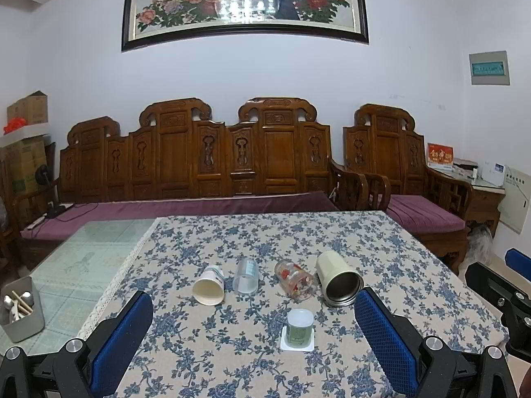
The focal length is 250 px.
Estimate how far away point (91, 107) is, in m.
1.53
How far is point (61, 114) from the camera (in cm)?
152.4
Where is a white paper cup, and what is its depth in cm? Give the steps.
Position in the image: (208, 290)
Edges: (192, 285), (224, 285)
Size in the image = 224 - 192 = 32 px
Physical size ≈ 6.9 cm
Distance from the camera = focal length · physical size / size in the image = 250 · 6.9 / 32 = 53.9 cm
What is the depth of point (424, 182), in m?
1.60
